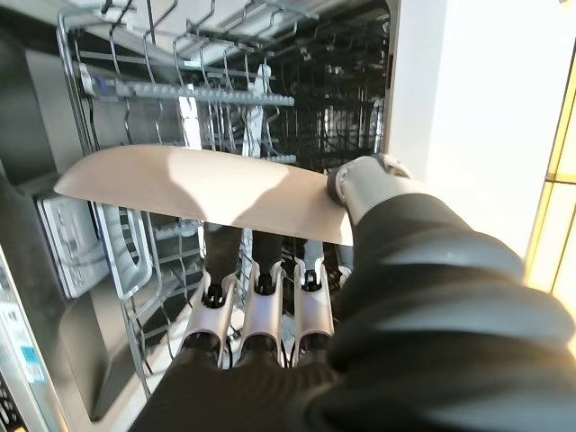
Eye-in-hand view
The plate at (x=199, y=190) has a depth from the camera of one hundred sixteen millimetres.
Measured from the camera, the point at (x=142, y=134) is three hundred thirty-four millimetres away.
Seen from the camera, the point at (x=150, y=90) lies at a depth of three hundred fifteen millimetres.
The camera is separated from the point at (x=148, y=88) by three hundred fourteen millimetres.
